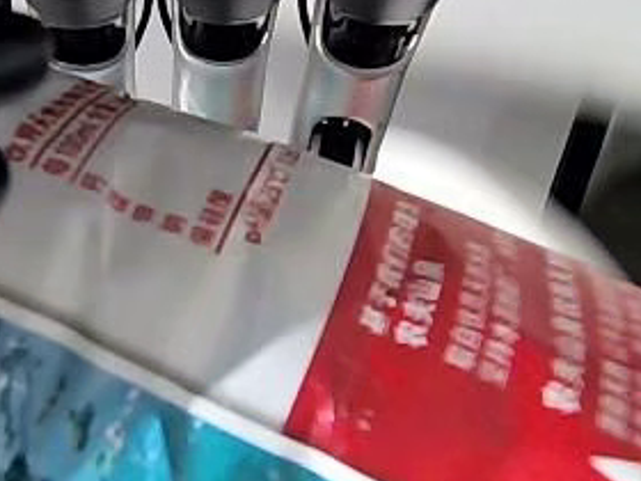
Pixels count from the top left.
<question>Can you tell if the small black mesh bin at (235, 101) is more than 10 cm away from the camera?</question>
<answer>I can't see the small black mesh bin here.</answer>
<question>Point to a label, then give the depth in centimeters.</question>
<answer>(372, 443), 7.5 cm</answer>
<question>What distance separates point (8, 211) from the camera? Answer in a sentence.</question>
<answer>The z-distance from the camera to point (8, 211) is 7.7 cm.</answer>
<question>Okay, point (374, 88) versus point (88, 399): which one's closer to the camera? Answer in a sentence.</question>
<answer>In this photo, of point (374, 88) and point (88, 399), the one closer to the camera is point (88, 399).</answer>
